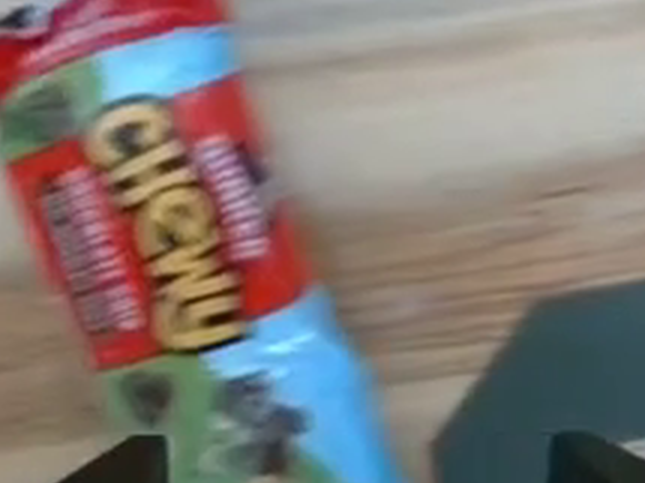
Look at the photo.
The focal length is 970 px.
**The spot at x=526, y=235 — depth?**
155 mm

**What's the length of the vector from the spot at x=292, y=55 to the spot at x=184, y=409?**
55 mm

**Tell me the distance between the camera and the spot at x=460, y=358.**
158 mm

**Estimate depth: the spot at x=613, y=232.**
157 mm

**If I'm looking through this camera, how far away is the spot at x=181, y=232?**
138 mm

